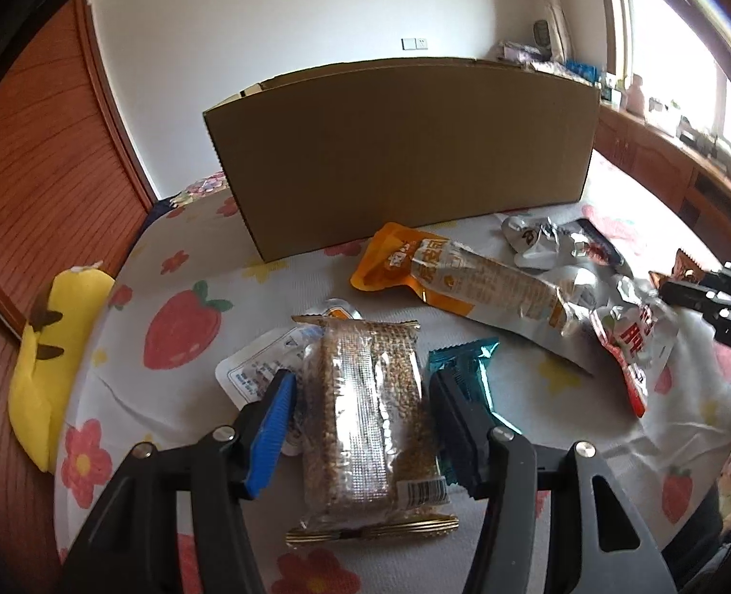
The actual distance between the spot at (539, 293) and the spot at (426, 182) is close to 107 millimetres.
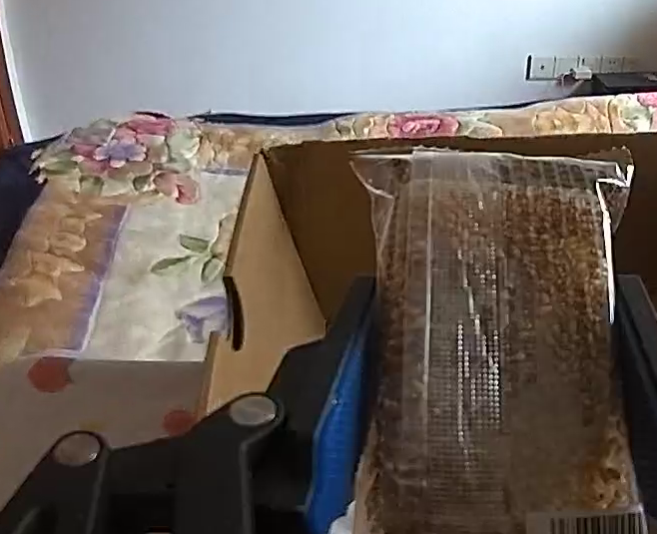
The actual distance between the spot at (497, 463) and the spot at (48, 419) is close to 318 millimetres.
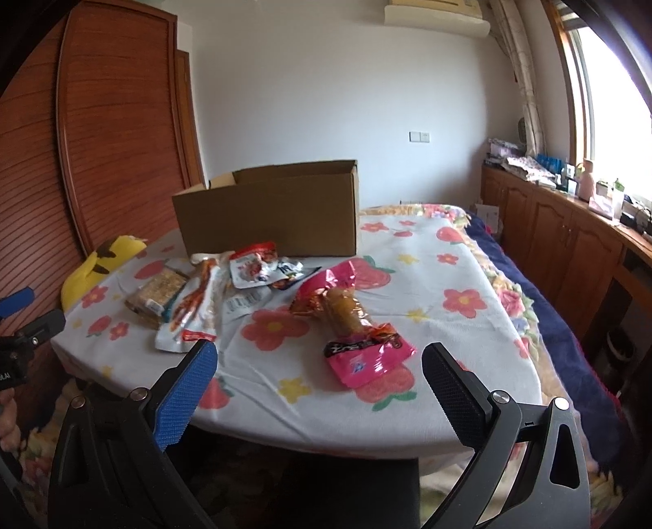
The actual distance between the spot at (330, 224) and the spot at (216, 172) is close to 2233 millimetres.
